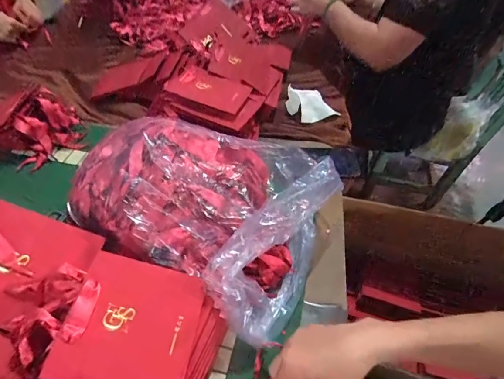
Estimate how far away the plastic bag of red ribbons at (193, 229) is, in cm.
53.7
